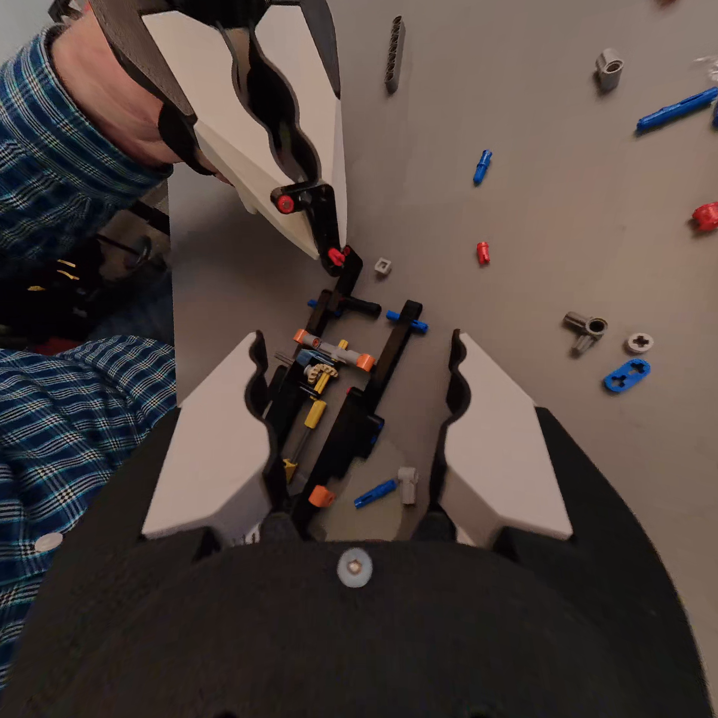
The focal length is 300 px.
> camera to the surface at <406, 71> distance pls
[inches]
Roughly 8.2 in from the viewpoint.
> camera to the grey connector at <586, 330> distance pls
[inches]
Roughly 4.8 in from the viewpoint.
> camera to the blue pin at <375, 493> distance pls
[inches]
Roughly 5.9 in from the viewpoint.
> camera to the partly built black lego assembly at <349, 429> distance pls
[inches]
Roughly 6.4 in from the viewpoint.
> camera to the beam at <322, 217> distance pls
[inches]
Roughly 4.8 in from the viewpoint.
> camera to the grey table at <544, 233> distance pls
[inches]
Roughly 5.7 in from the viewpoint.
